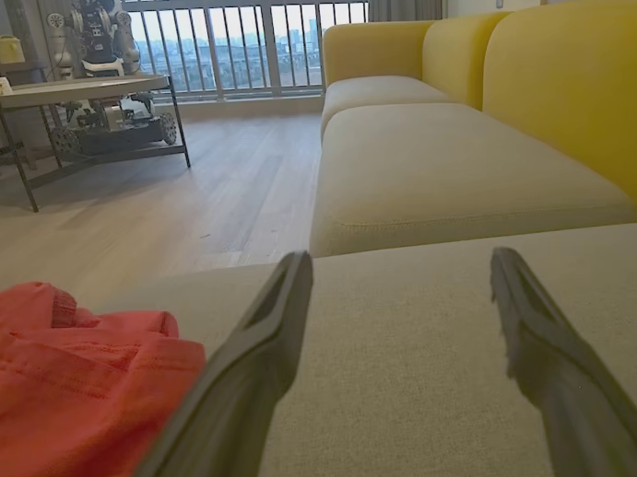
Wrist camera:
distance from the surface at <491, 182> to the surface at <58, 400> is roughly 68.2 centimeters
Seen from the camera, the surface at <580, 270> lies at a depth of 41.8 centimeters.
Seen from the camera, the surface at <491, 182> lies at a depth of 76.3 centimeters.
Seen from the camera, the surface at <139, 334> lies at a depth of 32.8 centimeters.
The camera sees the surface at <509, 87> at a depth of 121.9 centimeters.
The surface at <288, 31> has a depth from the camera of 323.2 centimeters.
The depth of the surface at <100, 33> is 238.7 centimeters.
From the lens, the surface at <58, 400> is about 28.2 centimeters away.
